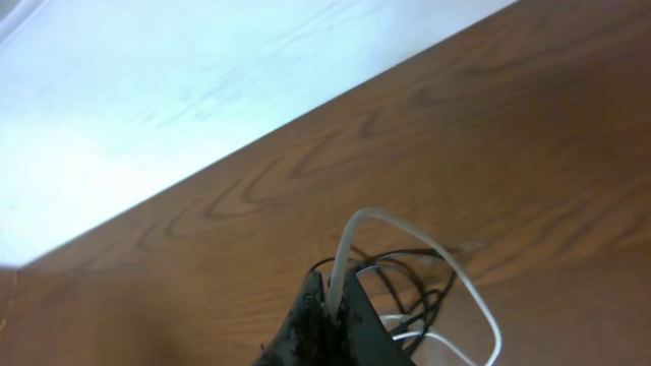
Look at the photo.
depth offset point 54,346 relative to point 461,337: 341 millimeters
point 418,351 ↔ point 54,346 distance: 785 millimeters
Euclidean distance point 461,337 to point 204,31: 484 millimeters
